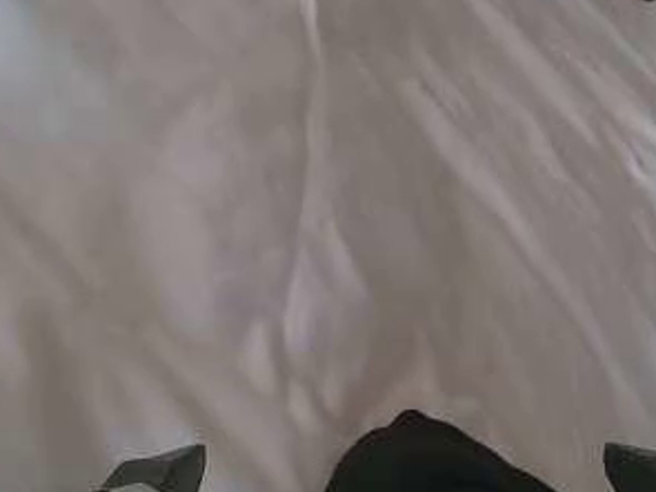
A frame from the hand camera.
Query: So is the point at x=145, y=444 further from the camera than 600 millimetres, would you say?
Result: nope
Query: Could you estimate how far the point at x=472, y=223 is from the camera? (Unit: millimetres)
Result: Somewhere near 470 millimetres.
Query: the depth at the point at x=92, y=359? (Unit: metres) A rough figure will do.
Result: The camera is 0.25 metres from the point at x=92, y=359.
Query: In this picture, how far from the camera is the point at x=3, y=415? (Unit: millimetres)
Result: The depth is 211 millimetres.
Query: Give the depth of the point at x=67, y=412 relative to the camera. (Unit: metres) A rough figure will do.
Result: 0.23 metres from the camera.
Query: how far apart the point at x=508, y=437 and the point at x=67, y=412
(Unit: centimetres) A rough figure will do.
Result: Roughly 21 centimetres.
